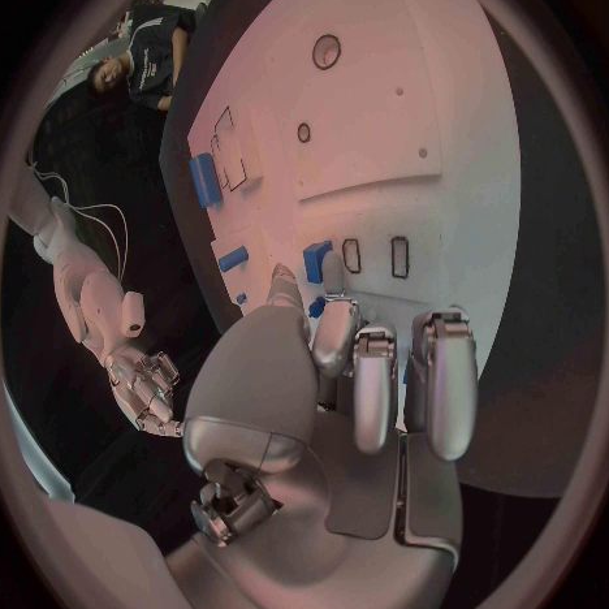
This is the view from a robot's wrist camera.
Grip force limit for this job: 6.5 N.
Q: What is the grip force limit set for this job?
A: 6.5 N
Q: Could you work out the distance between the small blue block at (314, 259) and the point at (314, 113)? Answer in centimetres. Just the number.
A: 8.8
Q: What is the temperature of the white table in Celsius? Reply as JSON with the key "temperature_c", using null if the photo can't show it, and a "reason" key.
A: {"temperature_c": null, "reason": "A photo can't show the table's temperature."}
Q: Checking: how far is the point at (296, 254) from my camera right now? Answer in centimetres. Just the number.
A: 17.8
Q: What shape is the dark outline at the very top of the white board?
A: A circle
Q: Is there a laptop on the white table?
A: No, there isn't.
